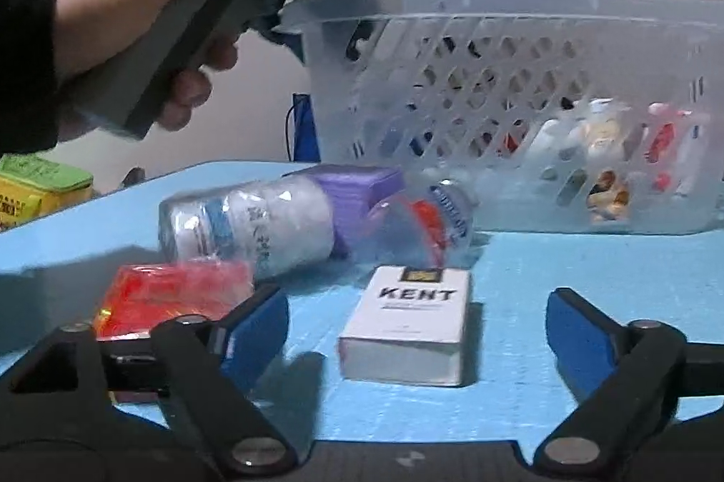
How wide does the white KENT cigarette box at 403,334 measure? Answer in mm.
approximately 35 mm
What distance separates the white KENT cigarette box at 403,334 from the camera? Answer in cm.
approximately 14.8 cm
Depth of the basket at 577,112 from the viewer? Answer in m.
approximately 0.266 m
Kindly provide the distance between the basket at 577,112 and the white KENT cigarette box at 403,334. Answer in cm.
approximately 16.5 cm
